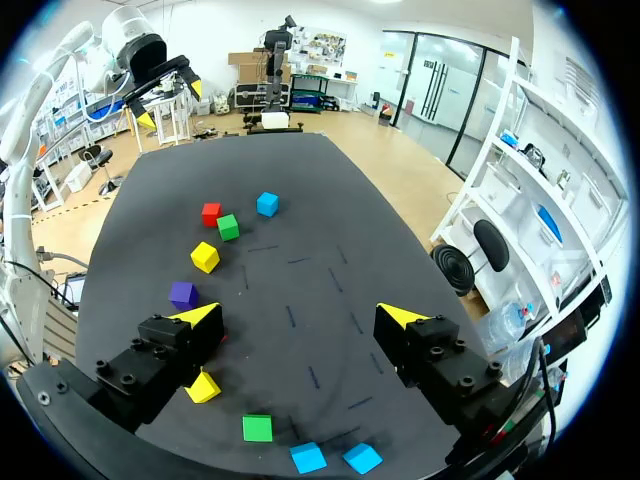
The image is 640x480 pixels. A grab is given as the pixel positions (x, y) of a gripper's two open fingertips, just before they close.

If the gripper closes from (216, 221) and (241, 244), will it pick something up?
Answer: No

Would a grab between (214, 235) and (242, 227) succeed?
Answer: Yes

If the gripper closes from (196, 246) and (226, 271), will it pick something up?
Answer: Yes

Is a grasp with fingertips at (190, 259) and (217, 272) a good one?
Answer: Yes

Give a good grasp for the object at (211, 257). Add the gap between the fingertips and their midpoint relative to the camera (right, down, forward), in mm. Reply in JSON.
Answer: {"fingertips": [[181, 271], [231, 250]], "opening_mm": 88, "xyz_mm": [-155, 43, 300]}

